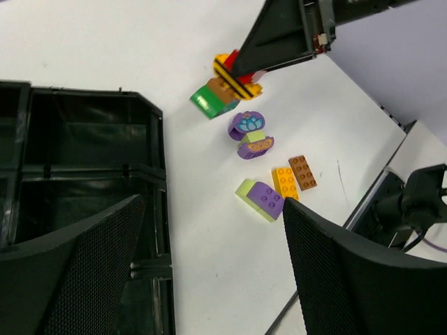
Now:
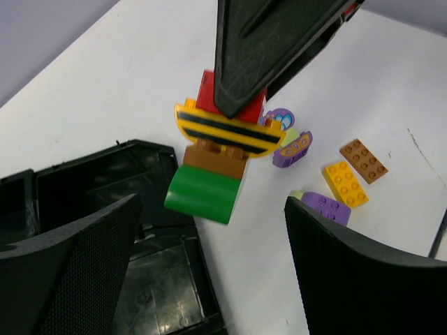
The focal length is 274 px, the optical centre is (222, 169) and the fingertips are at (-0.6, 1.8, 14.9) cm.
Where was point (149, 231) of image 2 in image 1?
[133, 171]
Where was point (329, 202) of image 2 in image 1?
[273, 193]
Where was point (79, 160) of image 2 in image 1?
[79, 92]
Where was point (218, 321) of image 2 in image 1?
[167, 260]
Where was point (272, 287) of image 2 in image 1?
[212, 247]
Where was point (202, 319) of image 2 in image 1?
[156, 255]
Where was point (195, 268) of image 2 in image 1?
[159, 214]
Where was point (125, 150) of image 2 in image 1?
[125, 98]
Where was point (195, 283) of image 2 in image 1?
[156, 225]
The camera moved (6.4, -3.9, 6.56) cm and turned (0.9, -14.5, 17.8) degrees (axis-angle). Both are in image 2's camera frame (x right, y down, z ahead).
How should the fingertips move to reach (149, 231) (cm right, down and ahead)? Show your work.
Same point in image 1: (133, 171)
Lens distortion: small
With the camera's turn undone = (133, 171) rotated by (-0.9, 14.5, -17.8) degrees = (209, 191)
Parallax in x = 209 - 149 = 60 px
Pixels from centre = 209 - 222 = -13 px
Depth = (focal length × move right - pixels from centre × move ahead) / parallax = (274 × 6.4 - (-13) × 6.56) / 60 = (1753.6 - (-85.28)) / 60 = 1838.88 / 60 = 30.6 cm
Right of the camera = (x - centre x) × depth / focal length = (149 - 222) × 30.6 / 274 = -8.2 cm
Down from the camera = (y - centre y) × depth / focal length = (231 - 169) × 30.6 / 274 = 6.9 cm
From the fingertips = (right, down, depth) - fingertips = (-8.2, 6.9, 30.6) - (-0.6, 1.8, 14.9) = (-7.6, 5.1, 15.7) cm
Between the fingers? no
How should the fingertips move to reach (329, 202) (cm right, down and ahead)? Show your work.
Same point in image 1: (273, 193)
Lens distortion: small
With the camera's turn undone = (273, 193) rotated by (-0.9, 14.5, -17.8) degrees = (355, 170)
Parallax in y = 170 - 202 = -32 px
Pixels from centre = 170 - 169 = 1 px
Depth = (focal length × move down - pixels from centre × move ahead) / parallax = (274 × (-3.9) - 1 × 6.56) / (-32) = (-1068.6 - 6.56) / (-32) = -1075.16 / (-32) = 33.6 cm
Right of the camera = (x - centre x) × depth / focal length = (329 - 222) × 33.6 / 274 = 13.1 cm
Down from the camera = (y - centre y) × depth / focal length = (202 - 169) × 33.6 / 274 = 4.0 cm
From the fingertips = (right, down, depth) - fingertips = (13.1, 4.0, 33.6) - (-0.6, 1.8, 14.9) = (13.7, 2.2, 18.7) cm
Between the fingers? no
